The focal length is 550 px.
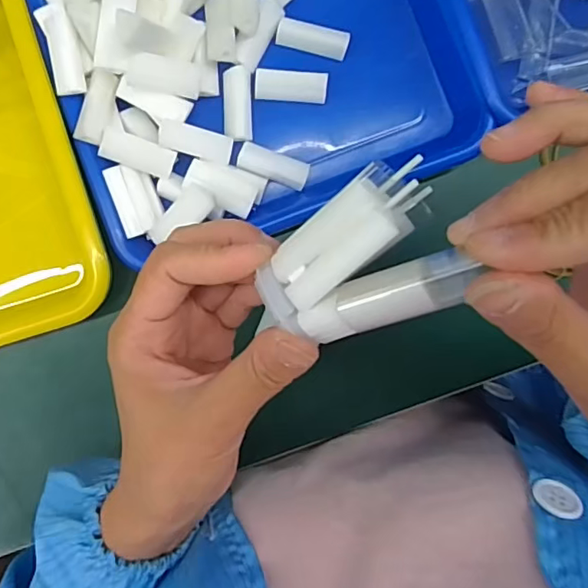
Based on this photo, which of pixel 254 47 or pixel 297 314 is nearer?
pixel 297 314

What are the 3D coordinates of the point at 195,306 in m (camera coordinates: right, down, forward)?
(-0.046, 0.004, 0.247)

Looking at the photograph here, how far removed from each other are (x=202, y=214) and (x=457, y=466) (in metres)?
0.194

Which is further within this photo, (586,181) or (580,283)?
(580,283)

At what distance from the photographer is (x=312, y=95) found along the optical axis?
339 mm

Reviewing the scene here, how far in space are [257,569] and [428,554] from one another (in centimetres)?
7.5

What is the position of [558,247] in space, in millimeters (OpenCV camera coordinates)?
(72, -14, 158)

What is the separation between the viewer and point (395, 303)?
0.617 ft

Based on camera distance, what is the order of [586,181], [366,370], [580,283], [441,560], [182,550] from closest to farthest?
1. [586,181]
2. [580,283]
3. [441,560]
4. [182,550]
5. [366,370]

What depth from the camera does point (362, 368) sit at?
367 millimetres

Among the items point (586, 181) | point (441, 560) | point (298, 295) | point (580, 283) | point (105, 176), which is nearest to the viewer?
point (586, 181)

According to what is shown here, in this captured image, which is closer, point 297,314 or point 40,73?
point 297,314

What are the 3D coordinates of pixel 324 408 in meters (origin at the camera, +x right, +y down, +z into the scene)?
(0.017, 0.073, 0.374)

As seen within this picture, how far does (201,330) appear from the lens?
25.0 centimetres

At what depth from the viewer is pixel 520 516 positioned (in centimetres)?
26.6

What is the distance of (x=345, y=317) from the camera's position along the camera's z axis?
0.637 feet

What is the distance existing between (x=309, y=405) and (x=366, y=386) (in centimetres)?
4.0

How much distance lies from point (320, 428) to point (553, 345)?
22.1 centimetres

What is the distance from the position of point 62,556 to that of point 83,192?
0.640 feet

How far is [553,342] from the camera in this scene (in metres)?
0.174

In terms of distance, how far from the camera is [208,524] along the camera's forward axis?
0.291m

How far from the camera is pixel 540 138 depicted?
0.179m

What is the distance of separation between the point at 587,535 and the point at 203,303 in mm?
188
